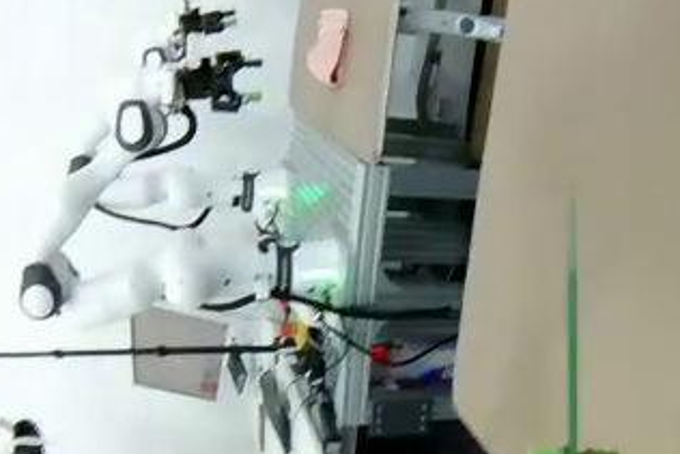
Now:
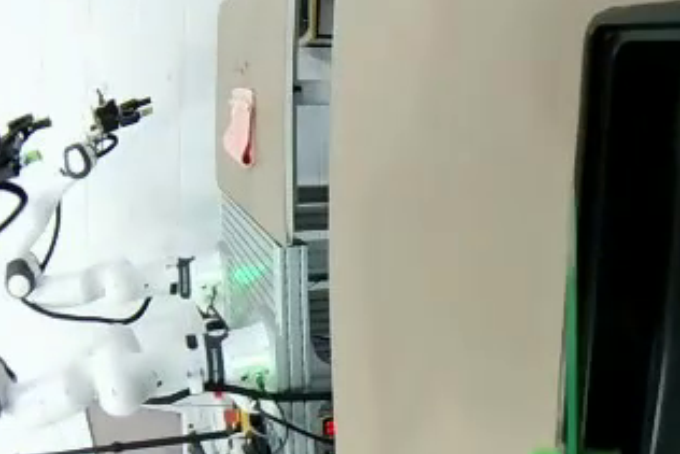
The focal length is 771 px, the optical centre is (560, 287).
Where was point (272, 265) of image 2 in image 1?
[352, 183]
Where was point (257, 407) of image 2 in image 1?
[320, 320]
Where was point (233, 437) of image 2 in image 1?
[281, 352]
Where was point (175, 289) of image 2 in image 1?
[237, 201]
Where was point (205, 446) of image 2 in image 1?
[245, 360]
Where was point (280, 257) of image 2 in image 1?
[363, 175]
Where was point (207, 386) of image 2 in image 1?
[273, 293]
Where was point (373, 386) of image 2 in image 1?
[525, 273]
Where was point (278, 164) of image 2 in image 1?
[372, 85]
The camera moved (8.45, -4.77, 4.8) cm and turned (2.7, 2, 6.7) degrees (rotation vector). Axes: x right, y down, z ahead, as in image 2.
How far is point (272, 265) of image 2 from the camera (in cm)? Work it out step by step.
In image 1: (352, 183)
Lens distortion: too large to triangulate
Depth by eye ≈ 155.8 cm
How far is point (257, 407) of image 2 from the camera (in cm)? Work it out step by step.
In image 1: (320, 320)
Lens distortion: too large to triangulate
Depth by eye ≈ 154.5 cm
